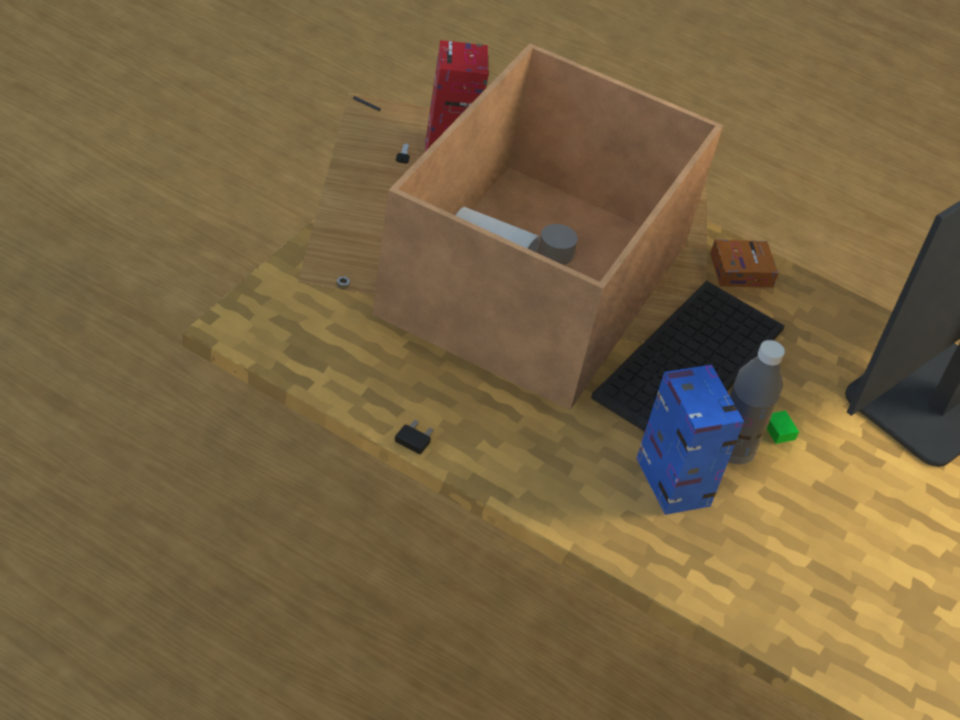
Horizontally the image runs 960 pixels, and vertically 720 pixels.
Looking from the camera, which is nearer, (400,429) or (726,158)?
(400,429)

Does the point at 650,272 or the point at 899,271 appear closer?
the point at 650,272

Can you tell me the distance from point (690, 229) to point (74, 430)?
3.800 ft

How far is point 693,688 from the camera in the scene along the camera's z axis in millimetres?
2617

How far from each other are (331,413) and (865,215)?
1.891 metres

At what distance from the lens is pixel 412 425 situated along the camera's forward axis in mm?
2014

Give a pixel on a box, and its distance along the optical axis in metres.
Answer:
(743,263), 2.290 metres

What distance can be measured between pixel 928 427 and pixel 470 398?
2.028 ft

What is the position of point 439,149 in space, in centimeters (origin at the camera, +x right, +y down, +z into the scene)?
(-5.3, -27.4, 207.9)

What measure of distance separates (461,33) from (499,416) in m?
1.954

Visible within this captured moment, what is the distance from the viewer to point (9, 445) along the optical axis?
276.5cm

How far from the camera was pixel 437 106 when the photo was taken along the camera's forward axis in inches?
90.12

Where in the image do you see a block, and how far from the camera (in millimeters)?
[782,427], 2090 millimeters

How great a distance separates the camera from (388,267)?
208.2 cm

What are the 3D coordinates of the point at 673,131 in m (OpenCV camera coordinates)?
(0.269, -0.318, 2.226)

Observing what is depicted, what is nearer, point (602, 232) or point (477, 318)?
point (477, 318)

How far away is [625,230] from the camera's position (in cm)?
234.5

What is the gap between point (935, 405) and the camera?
2.160 metres

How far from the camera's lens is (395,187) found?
2002 mm
